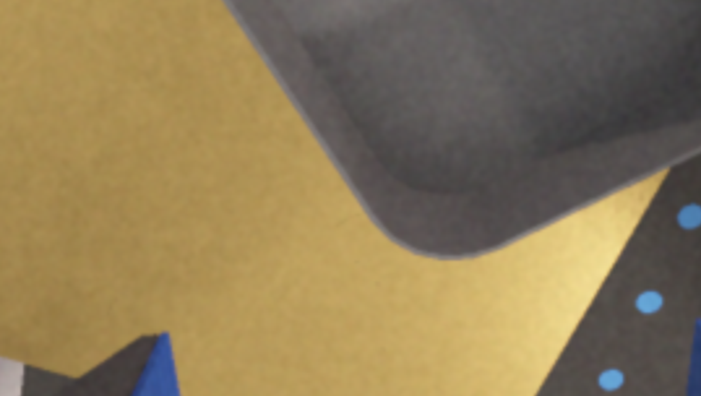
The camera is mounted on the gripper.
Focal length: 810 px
Q: What is the Euclidean distance between the spot at pixel (639, 319) and the spot at pixel (16, 63)?
A: 782 mm B: 362 mm
A: B
Q: Is the distance from the camera to the spot at pixel (40, 298) greater than the distance to the spot at pixel (16, 63)?
A: No B: Yes
A: B
Q: Please tell me the depth of the spot at pixel (694, 220) as seen from the camera.
A: 435 mm B: 730 mm C: 259 mm D: 154 mm
A: A
Q: What depth does the camera see the spot at pixel (139, 227) at?
A: 940 mm B: 215 mm C: 449 mm D: 103 mm
A: C
Q: Along the viewing direction, how far away is the spot at pixel (639, 319)?
A: 184 mm B: 293 mm C: 116 mm D: 467 mm
A: D
Q: The spot at pixel (694, 220) from the spot at pixel (40, 298), distance?
A: 643 mm B: 207 mm C: 364 mm
A: C
